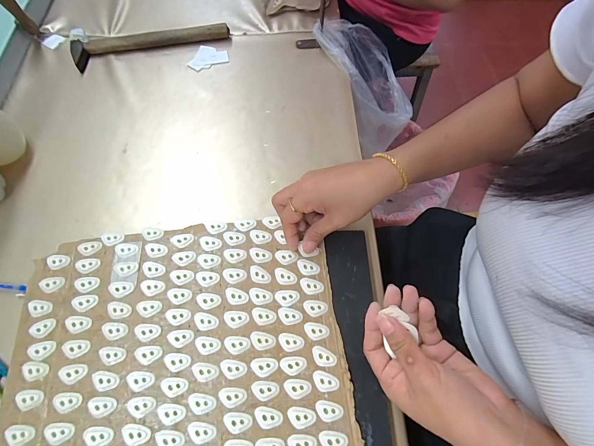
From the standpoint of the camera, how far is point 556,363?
0.194 meters

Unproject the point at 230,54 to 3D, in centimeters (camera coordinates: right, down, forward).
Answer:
(-11.2, -28.2, 52.5)

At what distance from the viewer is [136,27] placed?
54.1 cm

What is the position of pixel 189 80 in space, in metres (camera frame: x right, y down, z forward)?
(-0.173, -0.230, 0.507)

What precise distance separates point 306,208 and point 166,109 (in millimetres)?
307

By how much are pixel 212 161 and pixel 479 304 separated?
369mm

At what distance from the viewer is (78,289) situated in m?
0.332

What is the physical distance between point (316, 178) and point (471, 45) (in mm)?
2049

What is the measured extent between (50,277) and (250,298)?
0.711 feet

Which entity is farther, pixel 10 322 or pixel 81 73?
pixel 81 73

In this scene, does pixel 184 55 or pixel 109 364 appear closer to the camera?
pixel 109 364

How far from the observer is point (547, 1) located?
1820mm

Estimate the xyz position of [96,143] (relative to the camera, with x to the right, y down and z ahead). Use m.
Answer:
(-0.288, -0.114, 0.450)

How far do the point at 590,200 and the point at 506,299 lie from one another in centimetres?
8.4

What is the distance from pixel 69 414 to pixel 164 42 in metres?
0.528

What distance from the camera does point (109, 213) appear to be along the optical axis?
39.9 cm

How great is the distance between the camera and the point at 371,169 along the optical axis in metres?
0.312

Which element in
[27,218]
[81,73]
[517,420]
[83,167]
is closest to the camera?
[517,420]

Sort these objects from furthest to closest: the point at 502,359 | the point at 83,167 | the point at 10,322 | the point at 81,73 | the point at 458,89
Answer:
the point at 458,89 → the point at 81,73 → the point at 83,167 → the point at 10,322 → the point at 502,359

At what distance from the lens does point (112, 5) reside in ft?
2.015

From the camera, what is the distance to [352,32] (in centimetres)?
56.2

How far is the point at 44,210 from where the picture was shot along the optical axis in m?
0.400

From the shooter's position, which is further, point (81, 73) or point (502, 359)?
point (81, 73)
